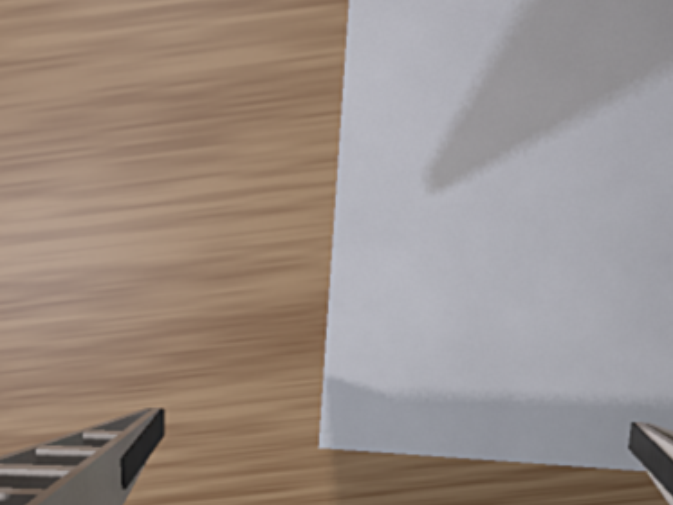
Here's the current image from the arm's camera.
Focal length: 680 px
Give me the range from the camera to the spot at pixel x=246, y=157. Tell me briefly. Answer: The spot at pixel x=246, y=157 sits about 24.1 cm away.
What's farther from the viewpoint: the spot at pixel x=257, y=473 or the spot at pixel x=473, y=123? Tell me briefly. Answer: The spot at pixel x=257, y=473 is further.
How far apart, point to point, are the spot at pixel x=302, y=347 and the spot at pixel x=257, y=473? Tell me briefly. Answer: They're about 6.2 cm apart.
